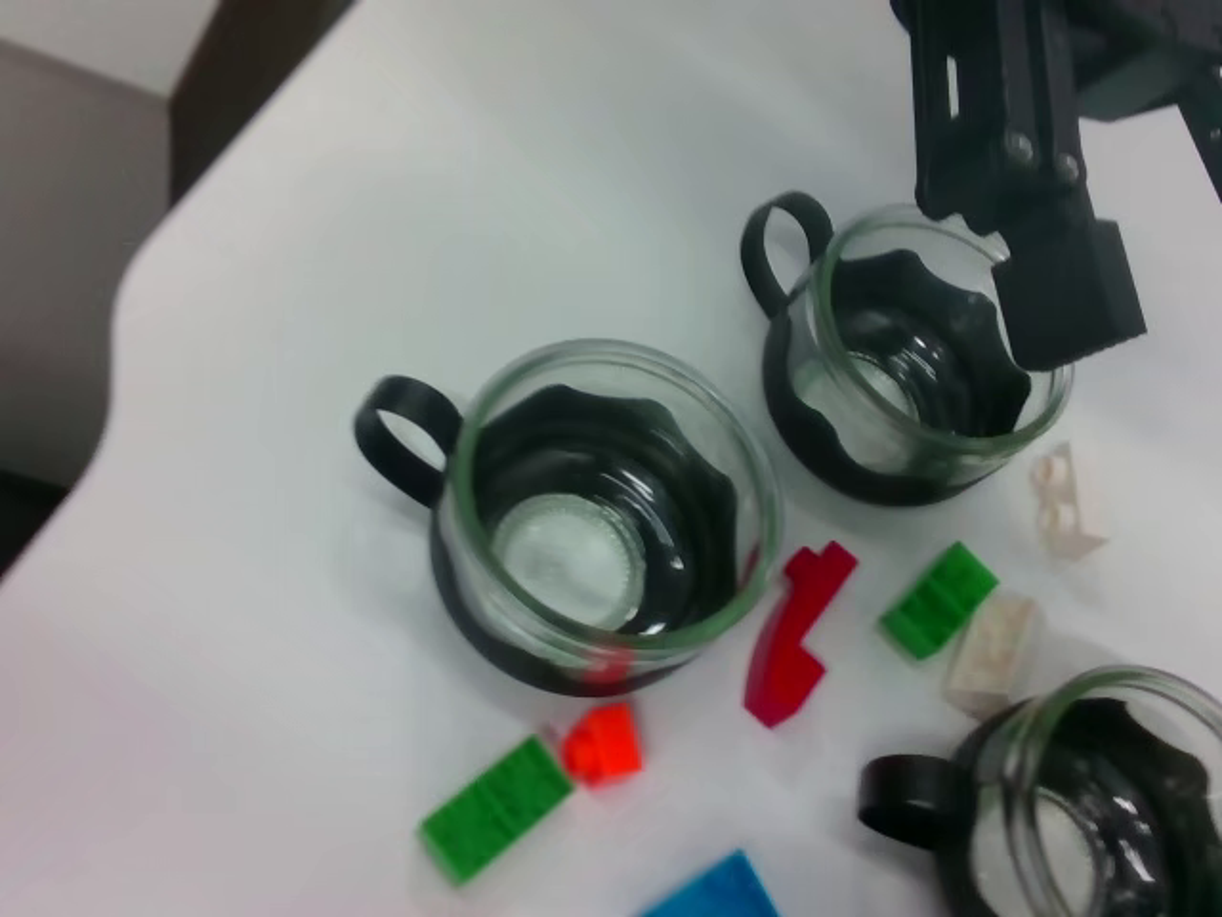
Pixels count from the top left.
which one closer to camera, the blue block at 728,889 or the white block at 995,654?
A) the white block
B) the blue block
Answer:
B
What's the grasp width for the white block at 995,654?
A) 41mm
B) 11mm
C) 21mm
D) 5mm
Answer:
C
